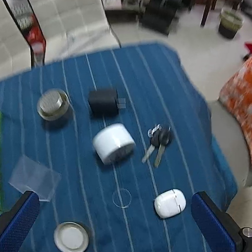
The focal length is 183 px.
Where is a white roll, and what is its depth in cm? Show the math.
Location: (114, 143)
Edge pixels: (96, 153), (130, 134)
Size in pixels = √((130 - 96)² + (153 - 134)²) = 39 px
Real size ≈ 6.7 cm
Depth = focal length · real size / size in pixels = 183 · 6.7 / 39 = 31.4 cm
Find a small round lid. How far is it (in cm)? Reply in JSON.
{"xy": [71, 238], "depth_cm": 29.3}
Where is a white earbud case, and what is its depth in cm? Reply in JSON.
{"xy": [169, 202], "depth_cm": 29.6}
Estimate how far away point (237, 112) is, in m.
0.618
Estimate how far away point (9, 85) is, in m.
0.456
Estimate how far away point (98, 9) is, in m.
0.868
